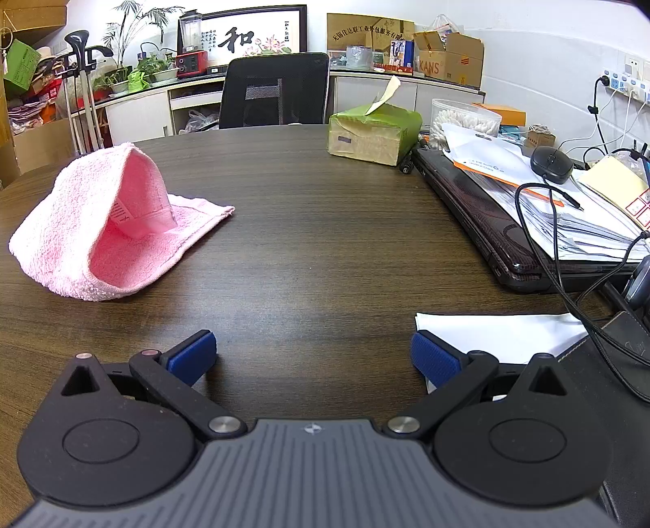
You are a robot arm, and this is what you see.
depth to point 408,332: 6.1 inches
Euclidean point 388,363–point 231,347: 3.0 inches
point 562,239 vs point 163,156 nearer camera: point 562,239
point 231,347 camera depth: 5.7 inches
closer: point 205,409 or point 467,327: point 205,409
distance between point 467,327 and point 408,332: 1.4 inches
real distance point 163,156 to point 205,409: 16.8 inches
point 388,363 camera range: 5.5 inches
